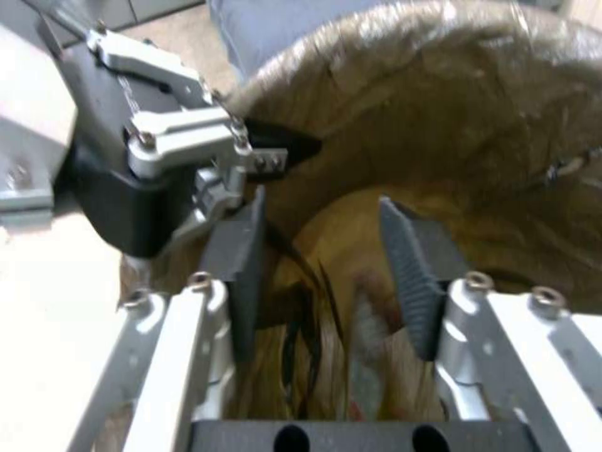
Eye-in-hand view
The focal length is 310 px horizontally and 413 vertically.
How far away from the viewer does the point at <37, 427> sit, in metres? 0.548 m
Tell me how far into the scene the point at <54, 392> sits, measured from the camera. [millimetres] 581 mm
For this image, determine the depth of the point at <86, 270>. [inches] 29.4 in
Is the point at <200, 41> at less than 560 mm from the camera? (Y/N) N
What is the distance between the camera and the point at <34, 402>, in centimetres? 57.6 cm
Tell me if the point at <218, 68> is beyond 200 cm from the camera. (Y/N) N
